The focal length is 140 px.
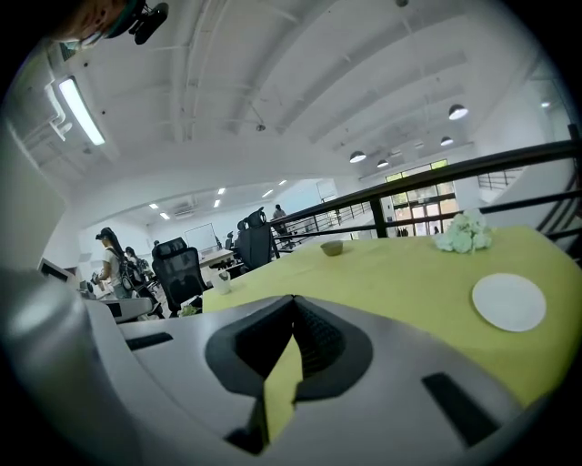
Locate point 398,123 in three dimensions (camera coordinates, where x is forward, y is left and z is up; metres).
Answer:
(3.245, -3.616, 3.611)

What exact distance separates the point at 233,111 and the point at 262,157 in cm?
138.3

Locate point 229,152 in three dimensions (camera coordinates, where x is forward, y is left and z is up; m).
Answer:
(2.929, 1.539, 1.883)

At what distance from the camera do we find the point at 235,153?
3.021m

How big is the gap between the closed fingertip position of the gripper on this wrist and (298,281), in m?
0.381

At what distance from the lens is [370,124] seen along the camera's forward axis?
135.52 inches

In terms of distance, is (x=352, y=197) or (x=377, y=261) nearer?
(x=377, y=261)

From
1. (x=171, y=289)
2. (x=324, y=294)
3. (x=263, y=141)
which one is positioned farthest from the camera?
(x=263, y=141)

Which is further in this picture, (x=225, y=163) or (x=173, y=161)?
(x=225, y=163)

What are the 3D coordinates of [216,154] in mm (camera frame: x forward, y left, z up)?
(2753, 1779, 1768)

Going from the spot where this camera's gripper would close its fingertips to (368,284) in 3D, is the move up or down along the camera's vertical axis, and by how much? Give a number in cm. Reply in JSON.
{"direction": "down", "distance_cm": 9.0}

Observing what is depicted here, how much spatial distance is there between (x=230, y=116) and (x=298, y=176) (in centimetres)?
248.3

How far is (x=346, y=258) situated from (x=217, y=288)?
0.548 m

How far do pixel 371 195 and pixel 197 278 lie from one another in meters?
1.678

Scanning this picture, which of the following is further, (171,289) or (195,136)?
(195,136)

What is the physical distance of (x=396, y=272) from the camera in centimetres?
31.1

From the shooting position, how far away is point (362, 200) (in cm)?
76.2

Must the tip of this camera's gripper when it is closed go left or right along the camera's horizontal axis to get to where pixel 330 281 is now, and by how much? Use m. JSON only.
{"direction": "right", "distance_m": 0.125}

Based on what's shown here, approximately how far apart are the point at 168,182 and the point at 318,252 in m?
3.177

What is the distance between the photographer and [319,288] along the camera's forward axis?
14.85 inches

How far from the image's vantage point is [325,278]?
433 millimetres

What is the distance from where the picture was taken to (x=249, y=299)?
422mm

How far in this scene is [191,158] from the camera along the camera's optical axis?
7.907ft

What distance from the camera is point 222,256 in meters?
1.936

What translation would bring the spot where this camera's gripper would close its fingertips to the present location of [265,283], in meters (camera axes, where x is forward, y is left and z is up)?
(0.422, 0.104, -0.167)

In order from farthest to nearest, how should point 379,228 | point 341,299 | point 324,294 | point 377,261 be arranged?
point 379,228 > point 377,261 > point 324,294 > point 341,299

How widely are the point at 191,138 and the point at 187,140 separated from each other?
0.318 feet
